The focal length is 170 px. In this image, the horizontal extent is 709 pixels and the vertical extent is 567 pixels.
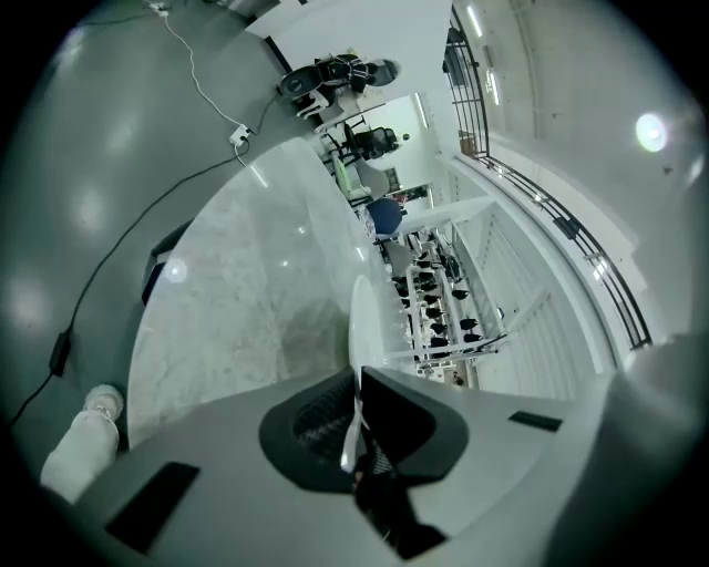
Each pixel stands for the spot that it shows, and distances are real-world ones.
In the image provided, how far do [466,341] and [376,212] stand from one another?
184.7 cm

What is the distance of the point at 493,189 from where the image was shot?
6.666 feet

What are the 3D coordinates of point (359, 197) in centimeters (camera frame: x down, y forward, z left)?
(-74.3, 134.0, -4.3)

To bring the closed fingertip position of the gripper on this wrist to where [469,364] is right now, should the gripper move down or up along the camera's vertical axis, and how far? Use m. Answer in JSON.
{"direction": "down", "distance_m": 2.387}

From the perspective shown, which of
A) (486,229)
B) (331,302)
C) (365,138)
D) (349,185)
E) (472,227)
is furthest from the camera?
(472,227)

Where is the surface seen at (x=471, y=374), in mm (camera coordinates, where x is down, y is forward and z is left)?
(2696, 3948, -3440)

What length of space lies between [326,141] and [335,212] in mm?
2927

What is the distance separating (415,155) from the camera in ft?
12.20

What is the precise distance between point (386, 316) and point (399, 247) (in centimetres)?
164.0

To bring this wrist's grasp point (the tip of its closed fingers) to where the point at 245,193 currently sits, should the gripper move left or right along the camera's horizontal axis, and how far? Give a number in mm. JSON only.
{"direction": "left", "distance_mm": 97}

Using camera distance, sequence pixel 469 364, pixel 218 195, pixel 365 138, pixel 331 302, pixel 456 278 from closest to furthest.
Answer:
pixel 218 195 → pixel 331 302 → pixel 456 278 → pixel 365 138 → pixel 469 364

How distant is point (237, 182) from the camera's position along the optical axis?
0.10 meters

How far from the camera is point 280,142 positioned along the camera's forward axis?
1.19 m

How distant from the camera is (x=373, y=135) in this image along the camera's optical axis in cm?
223.0

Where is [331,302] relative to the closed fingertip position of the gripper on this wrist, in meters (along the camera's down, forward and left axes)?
(-0.029, 0.097, 0.037)

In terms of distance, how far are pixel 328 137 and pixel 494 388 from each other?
20.690ft

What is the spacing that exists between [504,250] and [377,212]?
2.52m

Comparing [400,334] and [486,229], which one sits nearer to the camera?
[400,334]

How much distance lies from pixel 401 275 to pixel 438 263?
0.46 m

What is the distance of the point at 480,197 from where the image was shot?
2.05m

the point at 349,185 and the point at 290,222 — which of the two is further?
the point at 349,185

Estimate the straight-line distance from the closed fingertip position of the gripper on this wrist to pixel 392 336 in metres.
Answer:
0.43

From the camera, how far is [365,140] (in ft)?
7.33

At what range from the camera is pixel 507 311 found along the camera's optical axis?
2479mm

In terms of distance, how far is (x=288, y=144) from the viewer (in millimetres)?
174

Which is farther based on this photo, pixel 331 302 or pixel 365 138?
pixel 365 138

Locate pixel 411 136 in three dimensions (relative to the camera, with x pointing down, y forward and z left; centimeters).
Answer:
(-375.1, 329.7, -145.1)
